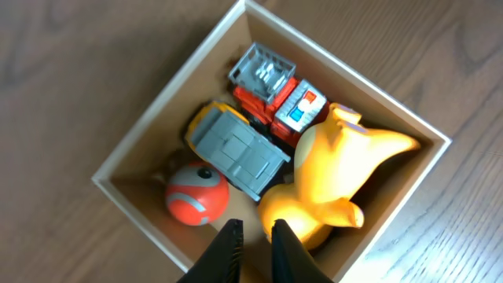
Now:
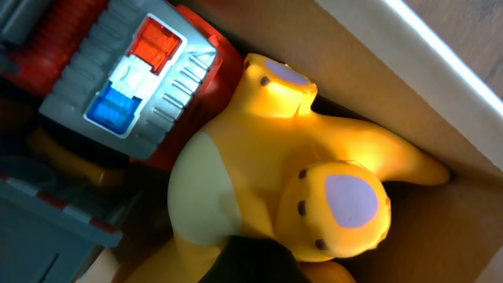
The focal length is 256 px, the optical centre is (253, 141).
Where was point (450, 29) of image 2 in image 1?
[447, 82]
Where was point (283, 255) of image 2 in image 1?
on the gripper
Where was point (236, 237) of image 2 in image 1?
on the gripper
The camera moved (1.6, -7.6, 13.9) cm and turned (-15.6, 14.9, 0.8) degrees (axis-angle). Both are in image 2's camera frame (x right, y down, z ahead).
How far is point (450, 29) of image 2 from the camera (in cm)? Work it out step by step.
Same point in image 1: (447, 82)
Lens distortion: small
Corrected for the turn = (447, 82) rotated by (15.6, -14.9, -0.8) degrees = (369, 15)
Parallax in x = 369 - 450 = -81 px
Pixels from centre = 369 - 253 = 116 px
Depth = (focal length * move right - pixels from centre * move ahead) / parallax = (256 * 1.6 - 116 * 13.9) / (-81) = (409.6 - 1612.4) / (-81) = -1202.8 / (-81) = 14.8 cm
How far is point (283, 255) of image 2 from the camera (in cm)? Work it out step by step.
Same point in image 1: it moves with the camera, so can't triangulate
Depth by eye ≈ 6.7 cm
